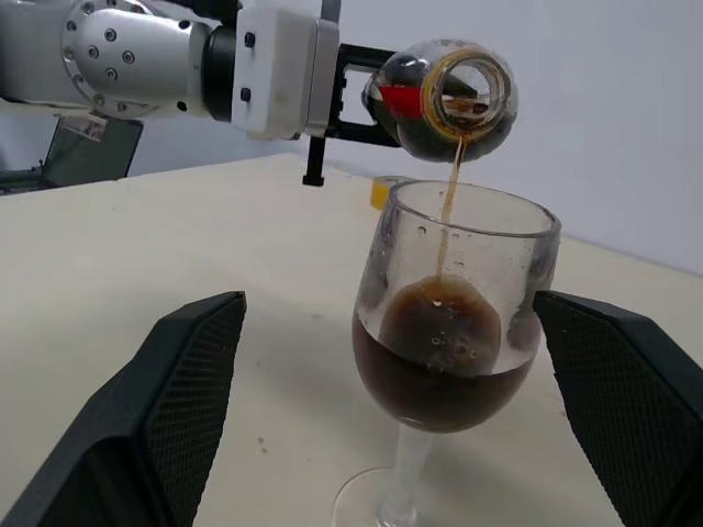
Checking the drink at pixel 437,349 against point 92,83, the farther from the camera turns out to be point 92,83.
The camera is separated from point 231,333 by 0.091 metres.
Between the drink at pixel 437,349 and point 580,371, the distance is 0.061 metres.
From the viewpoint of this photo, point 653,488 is 0.065 metres away.
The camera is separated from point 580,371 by 0.085 metres.
